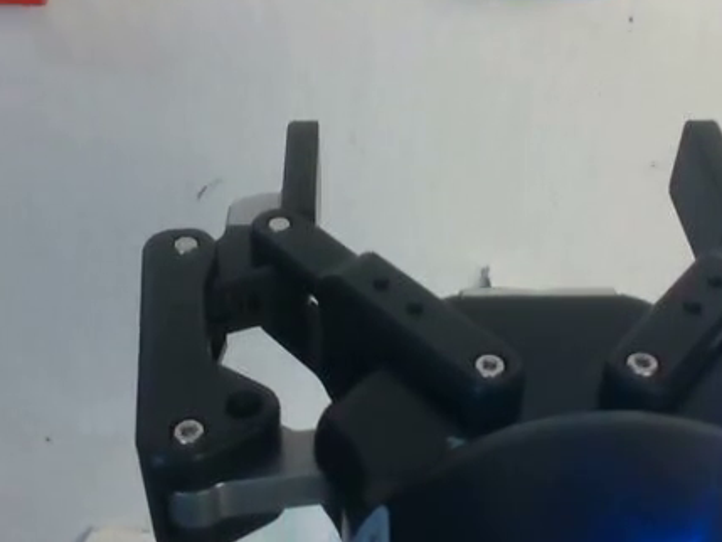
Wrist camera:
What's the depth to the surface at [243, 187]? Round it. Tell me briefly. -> Depth: 51 cm.
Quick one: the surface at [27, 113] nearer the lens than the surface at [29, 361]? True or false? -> true
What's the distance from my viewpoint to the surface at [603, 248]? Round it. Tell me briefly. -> That's 55 cm.
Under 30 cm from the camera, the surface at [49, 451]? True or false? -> false
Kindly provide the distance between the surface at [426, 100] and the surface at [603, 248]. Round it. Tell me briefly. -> The distance is about 14 cm.
